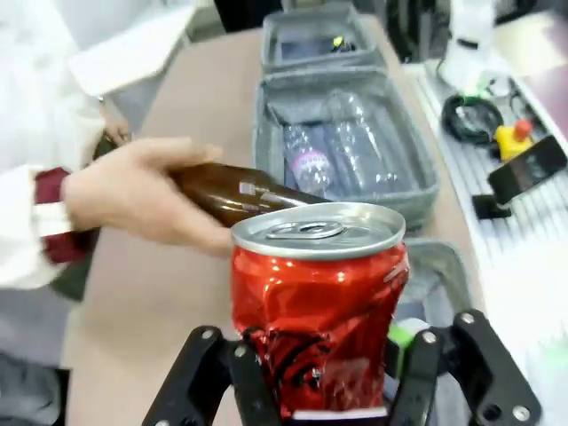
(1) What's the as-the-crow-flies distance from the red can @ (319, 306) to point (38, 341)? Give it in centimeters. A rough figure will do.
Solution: 182 cm.
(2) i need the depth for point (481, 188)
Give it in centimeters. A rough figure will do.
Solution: 58 cm.
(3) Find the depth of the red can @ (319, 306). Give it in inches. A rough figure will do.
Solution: 4 in.
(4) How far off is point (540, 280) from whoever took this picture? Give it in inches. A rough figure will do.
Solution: 18 in.
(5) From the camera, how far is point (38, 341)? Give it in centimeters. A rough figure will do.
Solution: 123 cm.
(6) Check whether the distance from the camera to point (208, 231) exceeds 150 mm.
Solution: Yes.
